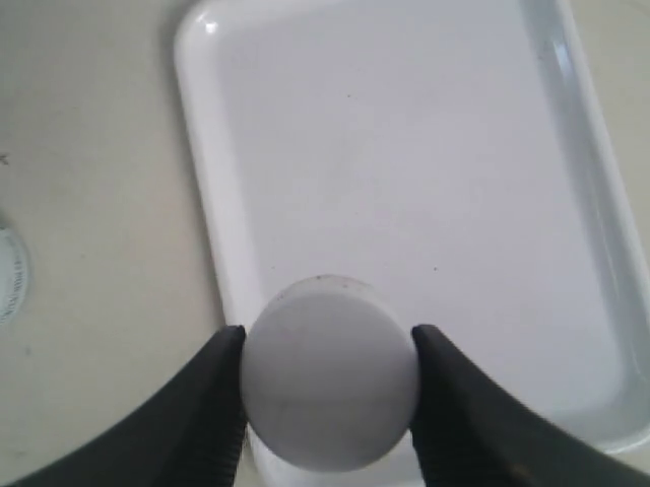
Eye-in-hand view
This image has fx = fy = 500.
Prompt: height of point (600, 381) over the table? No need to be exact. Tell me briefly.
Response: Its height is 0 centimeters.

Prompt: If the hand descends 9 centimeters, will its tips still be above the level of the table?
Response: yes

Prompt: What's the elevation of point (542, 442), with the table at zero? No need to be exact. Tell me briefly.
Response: Its height is 18 centimeters.

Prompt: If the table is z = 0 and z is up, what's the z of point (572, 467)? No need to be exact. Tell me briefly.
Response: Its height is 19 centimeters.

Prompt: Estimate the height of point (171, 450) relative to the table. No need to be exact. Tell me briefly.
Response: Its height is 19 centimeters.

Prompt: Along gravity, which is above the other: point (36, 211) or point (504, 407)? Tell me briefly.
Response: It's point (504, 407).

